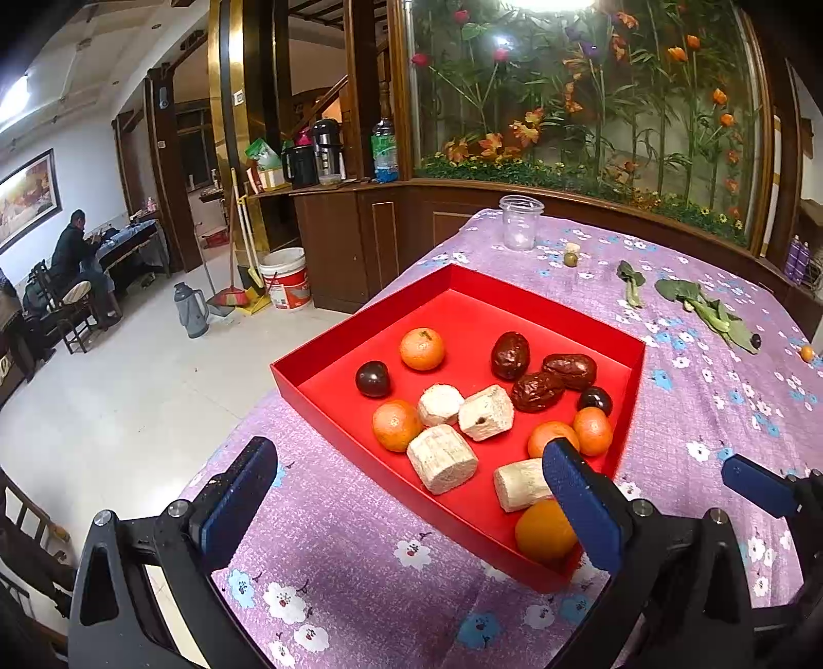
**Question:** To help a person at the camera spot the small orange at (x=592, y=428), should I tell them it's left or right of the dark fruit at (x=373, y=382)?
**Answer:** Right.

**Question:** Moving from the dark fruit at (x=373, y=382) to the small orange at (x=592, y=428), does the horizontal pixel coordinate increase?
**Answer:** Yes.

